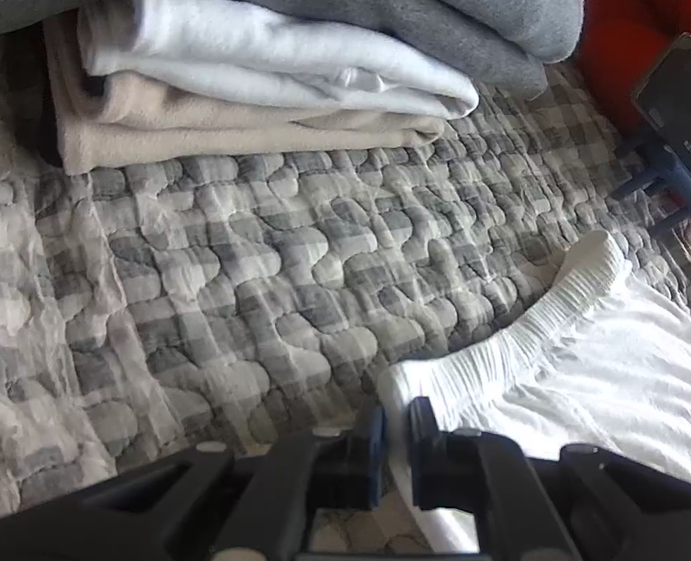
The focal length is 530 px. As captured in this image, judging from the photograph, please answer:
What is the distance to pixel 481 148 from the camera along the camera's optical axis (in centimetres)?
31.9

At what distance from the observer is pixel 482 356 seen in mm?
211

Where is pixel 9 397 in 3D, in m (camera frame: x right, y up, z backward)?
(-0.097, -0.033, -0.127)

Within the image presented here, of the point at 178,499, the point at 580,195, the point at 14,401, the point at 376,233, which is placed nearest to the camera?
the point at 178,499

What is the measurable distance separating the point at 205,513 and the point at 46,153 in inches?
6.45

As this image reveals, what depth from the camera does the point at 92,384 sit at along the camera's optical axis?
150mm

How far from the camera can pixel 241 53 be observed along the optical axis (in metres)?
0.157

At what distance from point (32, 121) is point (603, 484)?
225 millimetres

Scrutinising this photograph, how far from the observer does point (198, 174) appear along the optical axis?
21.1 centimetres

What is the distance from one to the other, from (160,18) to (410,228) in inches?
6.21

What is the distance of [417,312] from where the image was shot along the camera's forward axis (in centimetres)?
23.0

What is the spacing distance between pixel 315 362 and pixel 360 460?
0.316 feet

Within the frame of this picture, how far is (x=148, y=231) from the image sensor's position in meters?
0.187

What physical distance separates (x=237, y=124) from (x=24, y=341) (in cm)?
11.7

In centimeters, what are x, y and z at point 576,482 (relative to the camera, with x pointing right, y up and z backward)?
(4.0, -3.5, -8.1)

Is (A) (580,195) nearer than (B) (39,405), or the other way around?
(B) (39,405)

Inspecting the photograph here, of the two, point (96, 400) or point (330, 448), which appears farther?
point (96, 400)

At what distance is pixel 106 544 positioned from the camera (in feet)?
0.198

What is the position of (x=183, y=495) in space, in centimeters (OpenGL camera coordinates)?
(-2.6, -3.4, -7.7)

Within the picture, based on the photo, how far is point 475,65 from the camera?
218 mm

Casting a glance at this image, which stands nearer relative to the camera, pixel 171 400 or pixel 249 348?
pixel 171 400

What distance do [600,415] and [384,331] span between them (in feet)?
0.394

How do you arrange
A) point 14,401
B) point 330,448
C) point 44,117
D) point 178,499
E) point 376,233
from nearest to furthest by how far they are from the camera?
point 178,499
point 330,448
point 14,401
point 44,117
point 376,233
